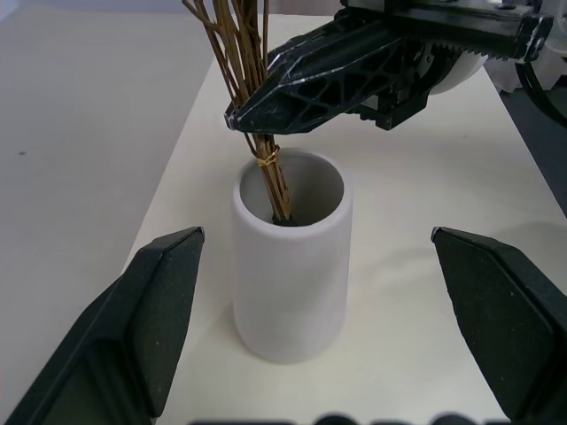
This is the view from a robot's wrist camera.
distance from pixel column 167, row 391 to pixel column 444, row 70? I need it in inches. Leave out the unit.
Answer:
5.6
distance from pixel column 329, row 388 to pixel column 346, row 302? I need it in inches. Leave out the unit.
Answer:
2.4
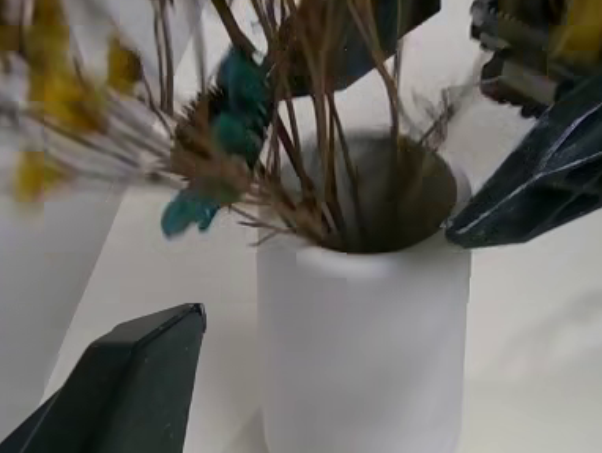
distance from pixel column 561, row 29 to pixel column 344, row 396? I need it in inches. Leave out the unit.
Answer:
4.4
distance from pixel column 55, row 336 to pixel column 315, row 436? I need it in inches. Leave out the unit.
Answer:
6.4
